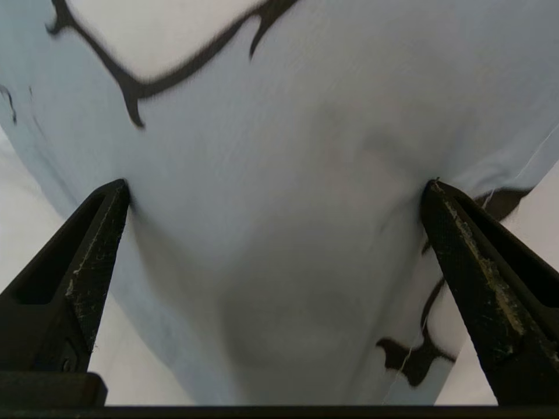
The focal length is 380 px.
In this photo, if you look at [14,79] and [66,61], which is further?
[14,79]

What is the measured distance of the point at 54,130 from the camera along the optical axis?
13.7cm

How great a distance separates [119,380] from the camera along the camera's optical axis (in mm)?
167

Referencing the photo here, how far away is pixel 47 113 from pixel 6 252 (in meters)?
0.10

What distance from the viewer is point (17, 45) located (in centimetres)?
13.2

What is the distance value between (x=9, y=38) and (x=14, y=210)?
3.93 inches

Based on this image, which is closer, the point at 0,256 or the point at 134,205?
the point at 134,205

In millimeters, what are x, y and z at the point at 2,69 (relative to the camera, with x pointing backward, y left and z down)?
(-144, 114, -58)

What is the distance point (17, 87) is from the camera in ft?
0.47

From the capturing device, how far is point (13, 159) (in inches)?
8.06

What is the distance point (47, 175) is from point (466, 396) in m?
0.21

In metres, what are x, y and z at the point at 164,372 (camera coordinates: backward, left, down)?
(-0.169, 0.054, 0.076)

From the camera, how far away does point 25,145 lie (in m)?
0.15

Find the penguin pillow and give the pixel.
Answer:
[273, 116]

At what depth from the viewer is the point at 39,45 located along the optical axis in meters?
0.12

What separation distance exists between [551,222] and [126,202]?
0.681ft

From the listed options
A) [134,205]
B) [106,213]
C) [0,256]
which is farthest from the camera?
[0,256]

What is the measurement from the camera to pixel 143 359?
0.17 metres
